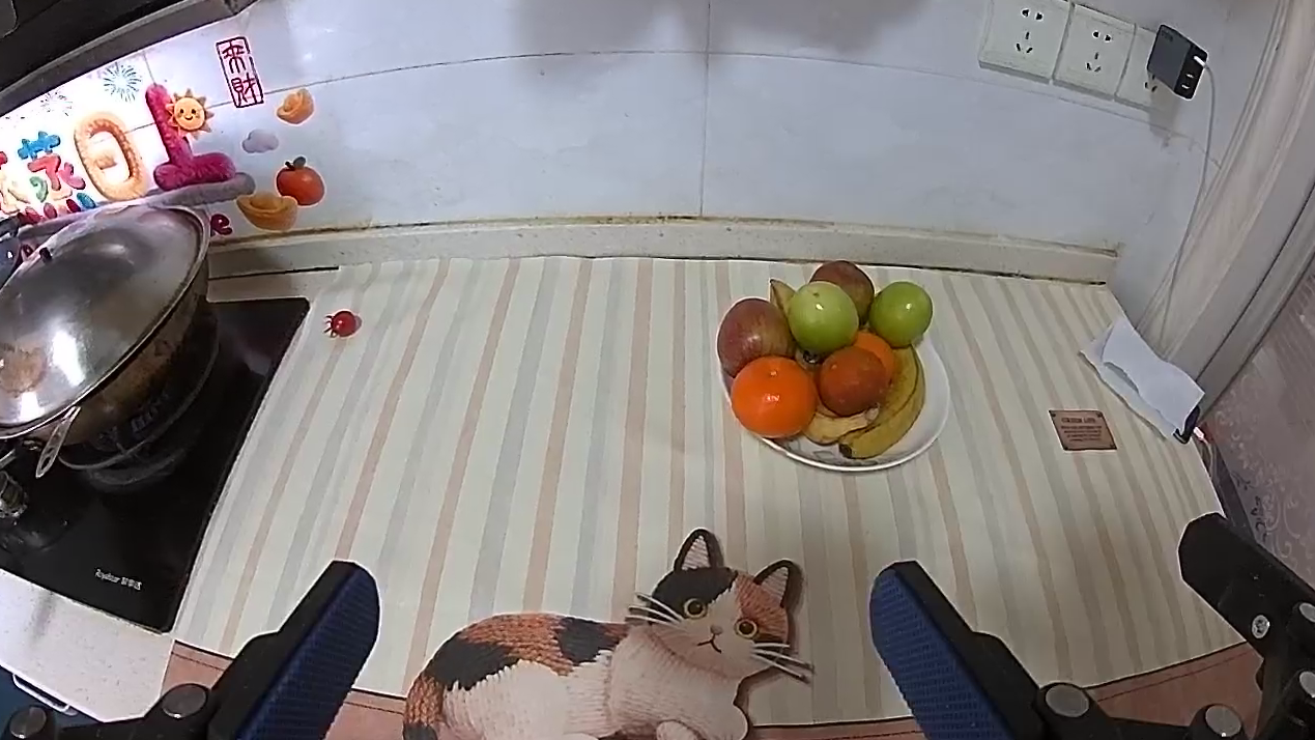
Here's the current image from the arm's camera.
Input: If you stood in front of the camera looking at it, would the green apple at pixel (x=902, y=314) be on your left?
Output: yes
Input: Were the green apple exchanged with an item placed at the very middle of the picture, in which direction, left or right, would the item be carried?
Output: right
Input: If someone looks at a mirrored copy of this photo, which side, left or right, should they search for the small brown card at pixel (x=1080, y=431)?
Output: left
